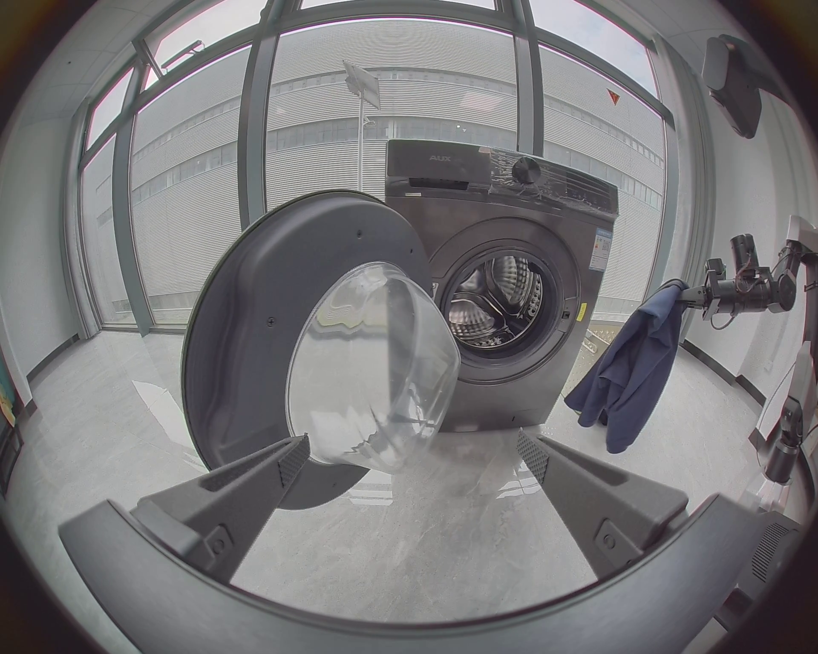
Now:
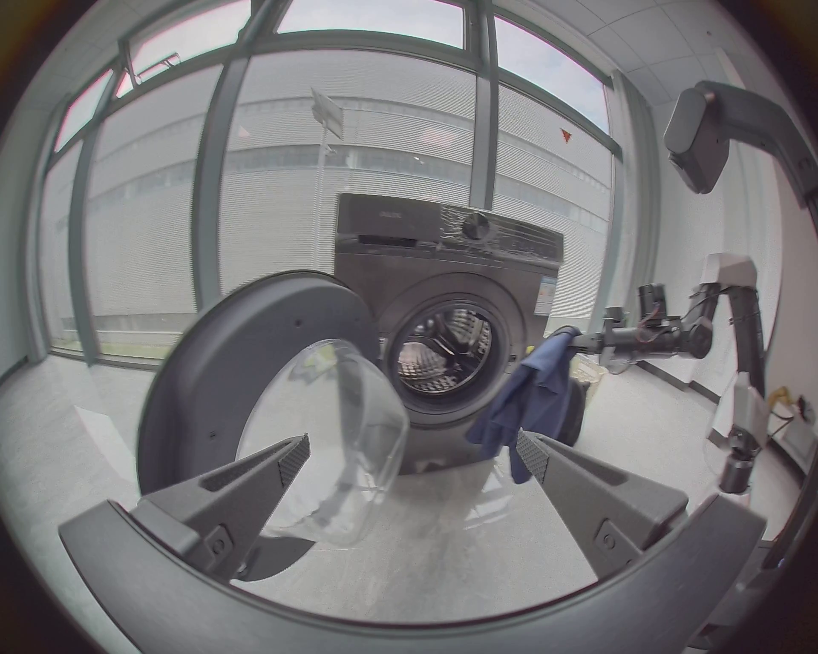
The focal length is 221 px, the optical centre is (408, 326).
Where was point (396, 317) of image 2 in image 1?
[448, 262]
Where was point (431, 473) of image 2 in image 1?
[473, 433]
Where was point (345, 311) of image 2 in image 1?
[401, 239]
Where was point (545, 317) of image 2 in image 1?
[599, 273]
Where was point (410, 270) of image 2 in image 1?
[462, 213]
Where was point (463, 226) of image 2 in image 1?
[514, 170]
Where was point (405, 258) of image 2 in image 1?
[457, 201]
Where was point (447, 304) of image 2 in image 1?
[499, 250]
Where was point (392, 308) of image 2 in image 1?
[444, 252]
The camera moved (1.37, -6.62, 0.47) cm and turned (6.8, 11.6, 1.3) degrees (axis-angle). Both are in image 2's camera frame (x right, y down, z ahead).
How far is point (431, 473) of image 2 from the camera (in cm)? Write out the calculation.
Same point in image 1: (473, 433)
Lens distortion: too large to triangulate
Depth ≈ 71.2 cm
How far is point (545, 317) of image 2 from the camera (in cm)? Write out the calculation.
Same point in image 1: (599, 273)
Lens distortion: too large to triangulate
Depth ≈ 57.5 cm
